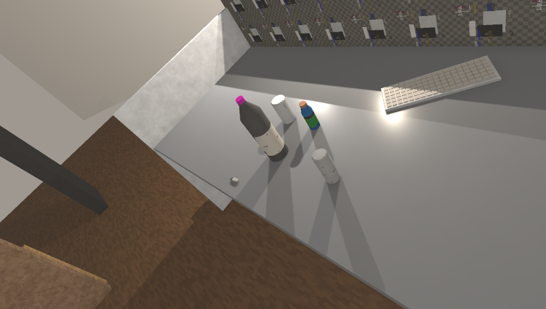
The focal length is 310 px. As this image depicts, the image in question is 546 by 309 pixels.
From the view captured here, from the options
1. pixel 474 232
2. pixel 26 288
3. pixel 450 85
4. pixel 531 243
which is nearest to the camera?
pixel 531 243

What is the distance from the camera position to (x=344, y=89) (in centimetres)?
132.9

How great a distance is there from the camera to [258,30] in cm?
190.3

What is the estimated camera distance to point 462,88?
1.017 meters

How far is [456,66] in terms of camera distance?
1083mm

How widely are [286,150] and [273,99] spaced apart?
0.786 ft

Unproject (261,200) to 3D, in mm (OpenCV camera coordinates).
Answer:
(-42, 173, 1146)

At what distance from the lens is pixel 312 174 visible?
3.638 ft

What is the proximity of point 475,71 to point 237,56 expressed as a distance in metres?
1.436

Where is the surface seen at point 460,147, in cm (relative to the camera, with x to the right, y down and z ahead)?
(55.2, -2.0, 90.1)

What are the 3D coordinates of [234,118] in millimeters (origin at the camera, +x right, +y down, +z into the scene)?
(-203, -192, 1614)

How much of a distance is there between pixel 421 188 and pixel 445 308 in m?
0.320

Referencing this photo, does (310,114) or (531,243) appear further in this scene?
(310,114)

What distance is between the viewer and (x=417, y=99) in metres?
1.077

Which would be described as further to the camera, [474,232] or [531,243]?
[474,232]

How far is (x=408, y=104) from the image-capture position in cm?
109.0

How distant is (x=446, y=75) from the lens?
42.60 inches

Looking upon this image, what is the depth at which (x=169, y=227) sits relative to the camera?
2.488 m

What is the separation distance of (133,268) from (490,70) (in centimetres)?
255.4

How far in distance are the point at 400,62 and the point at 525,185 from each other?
0.689m

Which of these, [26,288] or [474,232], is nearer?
[474,232]

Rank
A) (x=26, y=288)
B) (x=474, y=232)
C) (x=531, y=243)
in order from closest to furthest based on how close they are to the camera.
(x=531, y=243) < (x=474, y=232) < (x=26, y=288)

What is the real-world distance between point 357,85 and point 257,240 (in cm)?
118.7
